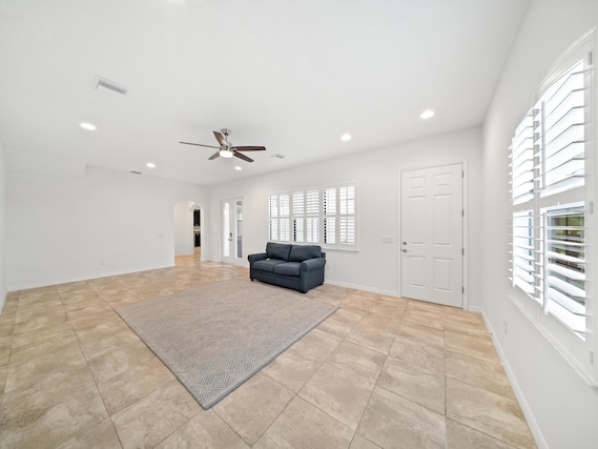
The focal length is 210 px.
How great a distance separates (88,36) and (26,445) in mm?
2833

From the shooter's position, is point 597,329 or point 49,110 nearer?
point 597,329

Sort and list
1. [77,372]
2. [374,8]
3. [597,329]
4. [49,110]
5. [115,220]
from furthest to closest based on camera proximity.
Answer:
1. [115,220]
2. [49,110]
3. [77,372]
4. [374,8]
5. [597,329]

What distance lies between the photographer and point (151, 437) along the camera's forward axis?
131 centimetres

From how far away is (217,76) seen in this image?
2087mm

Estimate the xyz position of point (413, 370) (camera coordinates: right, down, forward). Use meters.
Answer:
(1.03, 1.32, 1.96)

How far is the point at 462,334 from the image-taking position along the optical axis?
260cm

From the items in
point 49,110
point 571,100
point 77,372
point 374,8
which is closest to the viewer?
point 571,100

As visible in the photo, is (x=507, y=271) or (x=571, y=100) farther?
(x=507, y=271)

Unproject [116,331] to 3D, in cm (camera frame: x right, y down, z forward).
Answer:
(-227, 133, 257)

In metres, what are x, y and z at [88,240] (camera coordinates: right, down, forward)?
(-5.21, 0.39, 5.11)

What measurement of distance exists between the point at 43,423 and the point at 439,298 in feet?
15.0

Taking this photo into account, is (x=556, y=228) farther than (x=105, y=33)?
No

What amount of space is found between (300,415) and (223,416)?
1.74 ft

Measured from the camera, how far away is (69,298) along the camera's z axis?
149 inches

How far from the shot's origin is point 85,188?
504 centimetres

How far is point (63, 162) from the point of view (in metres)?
4.34

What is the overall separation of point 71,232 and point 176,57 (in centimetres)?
551

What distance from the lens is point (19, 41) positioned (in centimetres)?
163

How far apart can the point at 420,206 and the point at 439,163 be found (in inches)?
28.9

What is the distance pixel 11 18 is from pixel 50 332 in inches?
125

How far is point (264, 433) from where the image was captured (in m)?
1.35

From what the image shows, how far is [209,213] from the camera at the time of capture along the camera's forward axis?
25.1ft
